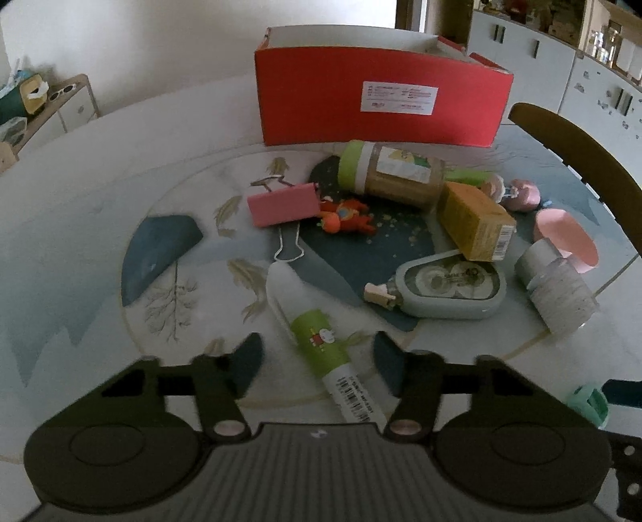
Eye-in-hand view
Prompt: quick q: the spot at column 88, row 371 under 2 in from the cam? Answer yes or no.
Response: No

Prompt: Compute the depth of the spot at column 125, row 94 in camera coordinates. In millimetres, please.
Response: Around 839 mm

